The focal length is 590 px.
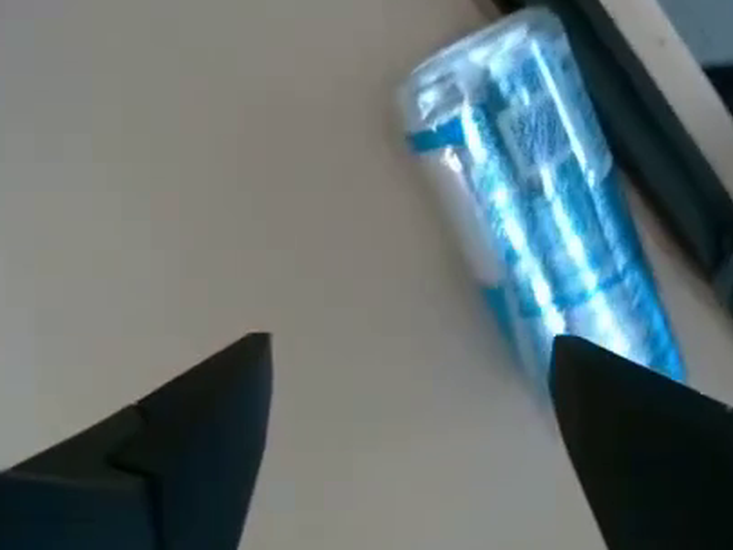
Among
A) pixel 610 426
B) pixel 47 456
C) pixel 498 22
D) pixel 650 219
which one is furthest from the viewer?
pixel 650 219

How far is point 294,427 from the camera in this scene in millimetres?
217

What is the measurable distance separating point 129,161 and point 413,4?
10.1 cm

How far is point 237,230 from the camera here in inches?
7.56

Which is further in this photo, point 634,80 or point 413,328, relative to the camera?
point 413,328

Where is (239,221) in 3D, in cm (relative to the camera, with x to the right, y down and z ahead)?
(-4.1, -1.8, 19.1)

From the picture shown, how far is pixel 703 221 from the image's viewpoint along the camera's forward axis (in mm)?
201

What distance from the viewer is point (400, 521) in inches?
9.32

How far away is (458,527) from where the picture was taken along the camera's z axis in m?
0.24

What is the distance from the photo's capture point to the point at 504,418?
22.9cm

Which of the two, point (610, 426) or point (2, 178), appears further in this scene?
point (2, 178)

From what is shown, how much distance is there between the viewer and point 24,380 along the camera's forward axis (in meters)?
0.20

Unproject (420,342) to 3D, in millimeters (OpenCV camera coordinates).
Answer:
(20, 24, 214)

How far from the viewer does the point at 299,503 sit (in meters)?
0.23

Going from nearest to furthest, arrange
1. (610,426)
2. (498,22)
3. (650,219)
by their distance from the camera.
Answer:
(610,426) < (498,22) < (650,219)

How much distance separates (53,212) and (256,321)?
73 millimetres

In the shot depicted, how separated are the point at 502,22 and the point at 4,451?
0.718 ft

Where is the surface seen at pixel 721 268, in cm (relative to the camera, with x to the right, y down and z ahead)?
(12.4, -0.2, 20.5)

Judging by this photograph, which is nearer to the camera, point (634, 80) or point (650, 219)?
point (634, 80)

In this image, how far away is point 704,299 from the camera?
0.739 ft

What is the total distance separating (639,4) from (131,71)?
0.498 feet

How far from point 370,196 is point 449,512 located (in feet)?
0.44

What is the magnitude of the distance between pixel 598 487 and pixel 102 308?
0.16 m
